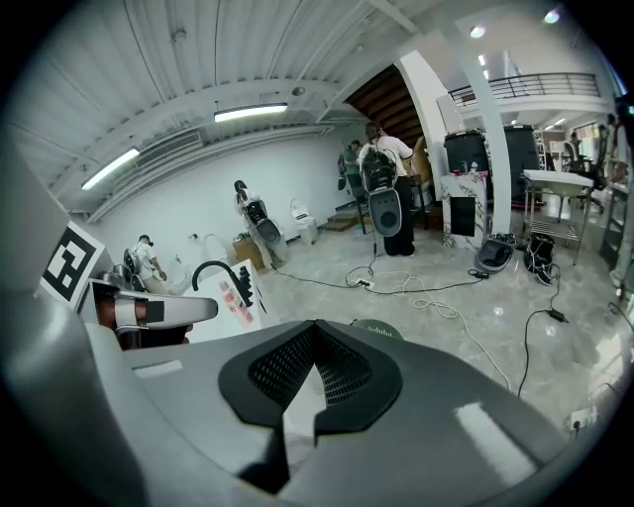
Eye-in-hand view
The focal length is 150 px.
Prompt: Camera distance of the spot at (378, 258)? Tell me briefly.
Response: Close to 1.73 meters.

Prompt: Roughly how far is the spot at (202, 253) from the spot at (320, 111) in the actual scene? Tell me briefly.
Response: Roughly 3.86 meters in a straight line.

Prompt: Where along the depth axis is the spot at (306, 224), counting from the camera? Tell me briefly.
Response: Somewhere near 3.02 meters.

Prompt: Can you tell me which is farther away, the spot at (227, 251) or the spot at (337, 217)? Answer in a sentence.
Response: The spot at (337, 217) lies farther out.

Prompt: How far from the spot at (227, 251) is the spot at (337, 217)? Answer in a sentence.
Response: That's roughly 2.72 meters.

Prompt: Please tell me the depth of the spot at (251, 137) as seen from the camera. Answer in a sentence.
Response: I'd estimate 2.43 meters.

